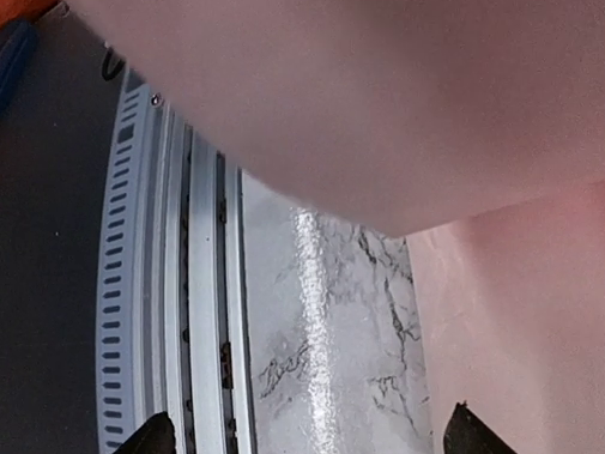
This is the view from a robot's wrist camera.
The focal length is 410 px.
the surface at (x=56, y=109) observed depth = 39.0 cm
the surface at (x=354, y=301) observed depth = 21.0 cm
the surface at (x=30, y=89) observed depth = 44.1 cm
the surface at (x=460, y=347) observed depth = 18.4 cm
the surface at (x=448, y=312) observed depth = 19.1 cm
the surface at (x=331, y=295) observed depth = 21.6 cm
